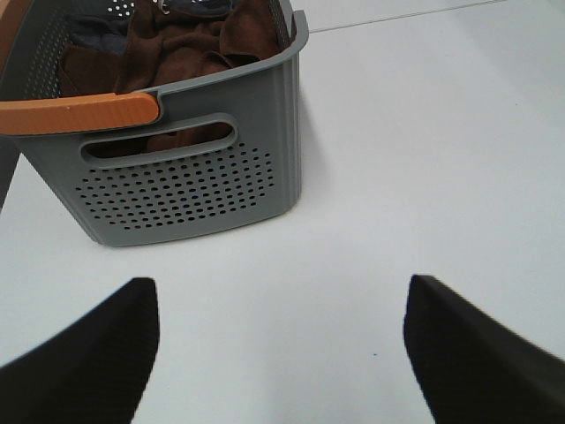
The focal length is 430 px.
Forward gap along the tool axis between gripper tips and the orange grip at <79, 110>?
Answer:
~20 cm
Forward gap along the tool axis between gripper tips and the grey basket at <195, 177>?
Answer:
~26 cm
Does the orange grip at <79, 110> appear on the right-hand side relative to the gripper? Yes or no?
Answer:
no
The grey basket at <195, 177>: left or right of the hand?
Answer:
left
